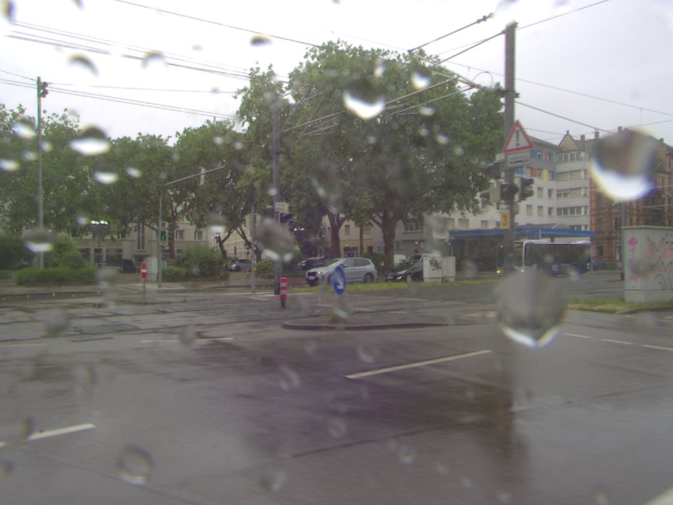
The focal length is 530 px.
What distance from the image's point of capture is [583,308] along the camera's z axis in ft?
47.2

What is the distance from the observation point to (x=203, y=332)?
32.7 ft

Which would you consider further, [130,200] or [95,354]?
[130,200]

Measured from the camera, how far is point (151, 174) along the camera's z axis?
61.5m

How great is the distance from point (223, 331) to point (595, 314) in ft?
30.4

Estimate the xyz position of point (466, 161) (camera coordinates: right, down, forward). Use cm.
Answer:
(1032, -696, 4353)

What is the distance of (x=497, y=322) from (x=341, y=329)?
3699mm

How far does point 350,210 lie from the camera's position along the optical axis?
43039 millimetres

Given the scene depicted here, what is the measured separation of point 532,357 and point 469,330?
7.82ft

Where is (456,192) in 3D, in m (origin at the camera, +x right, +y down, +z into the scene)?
(10.16, -4.94, 46.48)

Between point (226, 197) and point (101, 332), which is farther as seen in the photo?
point (226, 197)

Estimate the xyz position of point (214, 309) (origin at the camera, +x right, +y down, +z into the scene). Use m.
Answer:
(-3.53, 1.56, 15.12)

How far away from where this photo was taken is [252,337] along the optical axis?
30.9 ft

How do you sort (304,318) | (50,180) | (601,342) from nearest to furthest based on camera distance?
1. (601,342)
2. (304,318)
3. (50,180)

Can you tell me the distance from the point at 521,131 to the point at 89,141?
185 feet

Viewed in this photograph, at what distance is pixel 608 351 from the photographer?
876 centimetres

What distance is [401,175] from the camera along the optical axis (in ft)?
160

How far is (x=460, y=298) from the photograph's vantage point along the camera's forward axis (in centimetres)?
1884

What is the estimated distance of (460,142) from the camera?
46762mm

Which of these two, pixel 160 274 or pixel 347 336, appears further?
pixel 160 274

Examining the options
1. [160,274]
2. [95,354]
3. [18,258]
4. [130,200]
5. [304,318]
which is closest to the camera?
[95,354]

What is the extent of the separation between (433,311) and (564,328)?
353 centimetres

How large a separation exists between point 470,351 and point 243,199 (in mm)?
58894
